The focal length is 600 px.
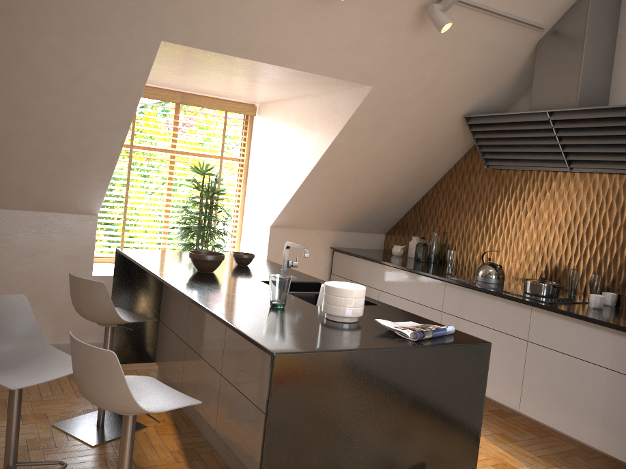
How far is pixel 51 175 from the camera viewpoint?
4.07m

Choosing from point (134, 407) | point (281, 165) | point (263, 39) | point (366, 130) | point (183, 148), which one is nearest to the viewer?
point (134, 407)

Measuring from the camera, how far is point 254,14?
3.32 m

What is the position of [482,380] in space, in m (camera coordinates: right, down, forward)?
(0.69, 0.60, 2.50)

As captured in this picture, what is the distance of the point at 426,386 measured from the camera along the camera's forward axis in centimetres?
235

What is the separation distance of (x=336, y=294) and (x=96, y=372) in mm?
985

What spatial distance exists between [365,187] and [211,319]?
2.17 metres

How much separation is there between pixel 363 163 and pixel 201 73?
1.44m

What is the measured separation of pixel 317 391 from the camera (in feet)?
6.89

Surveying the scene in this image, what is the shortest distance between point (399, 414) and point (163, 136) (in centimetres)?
377

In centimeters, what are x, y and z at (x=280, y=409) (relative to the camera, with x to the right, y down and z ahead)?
(-11, 58, 204)

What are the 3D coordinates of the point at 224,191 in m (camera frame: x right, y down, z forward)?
(-0.77, -0.37, 5.28)

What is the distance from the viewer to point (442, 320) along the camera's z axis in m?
4.33

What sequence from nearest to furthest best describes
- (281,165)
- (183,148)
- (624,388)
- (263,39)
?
(624,388), (263,39), (281,165), (183,148)

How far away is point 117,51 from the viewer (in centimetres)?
332

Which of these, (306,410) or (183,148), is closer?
(306,410)

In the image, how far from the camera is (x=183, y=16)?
10.6 ft

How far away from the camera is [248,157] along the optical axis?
5.78 meters

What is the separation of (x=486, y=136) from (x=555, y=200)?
69 centimetres

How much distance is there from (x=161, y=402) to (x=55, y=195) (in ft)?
8.30

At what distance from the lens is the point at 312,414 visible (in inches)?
82.7

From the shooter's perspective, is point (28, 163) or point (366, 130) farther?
point (366, 130)

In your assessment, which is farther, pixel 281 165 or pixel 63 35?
pixel 281 165
